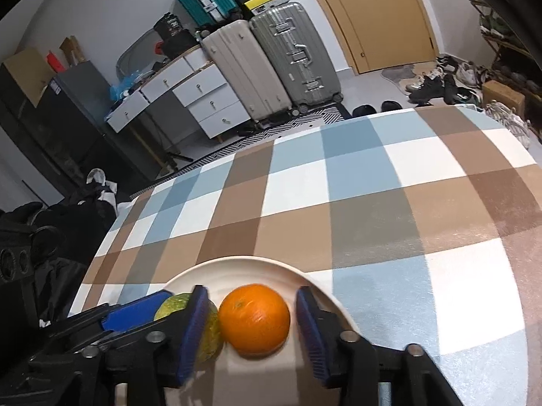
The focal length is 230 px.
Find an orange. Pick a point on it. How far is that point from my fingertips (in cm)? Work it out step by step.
Where the fingertips would meet: pixel (253, 299), depth ≈ 12.9 cm
Orange: pixel (254, 324), depth ≈ 11.3 cm
Ahead = object depth - fingertip depth = 11.3 - 12.9 = -1.6 cm
Right of the fingertips ≈ 0.1 cm
Down from the fingertips ≈ 0.9 cm
Straight-line distance = √(ahead² + right² + down²) = √((-1.6)² + 0.1² + 0.9²) = 1.8 cm
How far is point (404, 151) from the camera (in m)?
0.19
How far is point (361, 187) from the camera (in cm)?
19.5
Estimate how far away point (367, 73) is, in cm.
162.0
